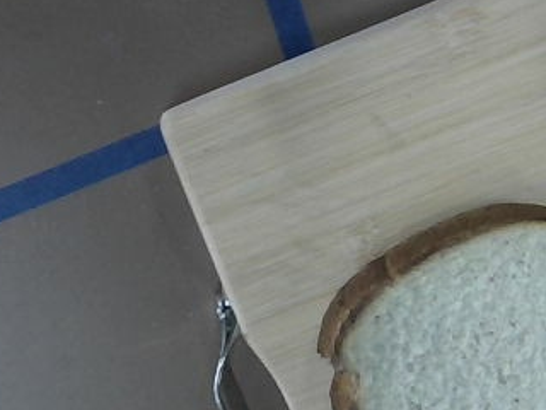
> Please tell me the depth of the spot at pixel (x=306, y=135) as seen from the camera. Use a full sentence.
The range from the camera to the spot at pixel (x=306, y=135) is 24.3 cm.
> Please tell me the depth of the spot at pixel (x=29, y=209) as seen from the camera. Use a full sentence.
The range from the camera to the spot at pixel (x=29, y=209) is 24.9 cm.
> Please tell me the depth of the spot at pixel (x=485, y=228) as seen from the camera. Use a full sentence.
The range from the camera to the spot at pixel (x=485, y=228) is 25.1 cm.
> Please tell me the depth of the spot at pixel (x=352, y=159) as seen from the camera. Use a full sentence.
The range from the camera to the spot at pixel (x=352, y=159) is 24.8 cm.
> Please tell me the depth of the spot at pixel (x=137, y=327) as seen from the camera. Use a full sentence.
The range from the camera to the spot at pixel (x=137, y=327) is 26.8 cm.
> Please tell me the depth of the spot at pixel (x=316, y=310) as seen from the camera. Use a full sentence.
The range from the camera to the spot at pixel (x=316, y=310) is 26.2 cm.
